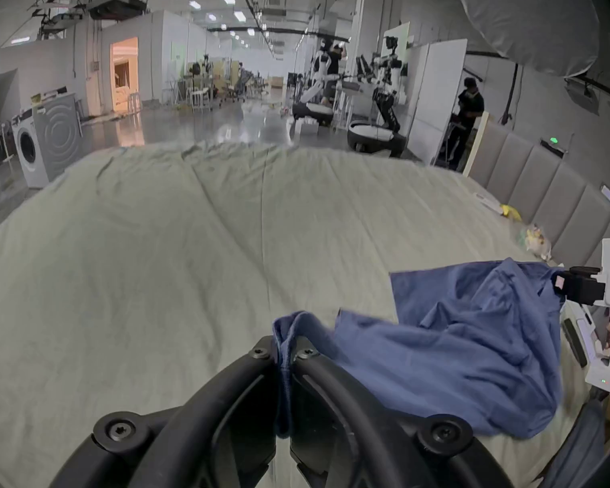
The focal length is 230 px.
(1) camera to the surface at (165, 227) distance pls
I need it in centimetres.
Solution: 39.0 centimetres
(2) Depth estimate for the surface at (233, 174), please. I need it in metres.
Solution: 0.605 metres
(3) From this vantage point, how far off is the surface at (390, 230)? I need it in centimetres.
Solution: 50.2 centimetres
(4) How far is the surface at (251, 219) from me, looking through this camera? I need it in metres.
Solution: 0.451 metres
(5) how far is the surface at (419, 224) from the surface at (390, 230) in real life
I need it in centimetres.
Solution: 11.2 centimetres
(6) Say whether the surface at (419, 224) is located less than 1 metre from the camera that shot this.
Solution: yes
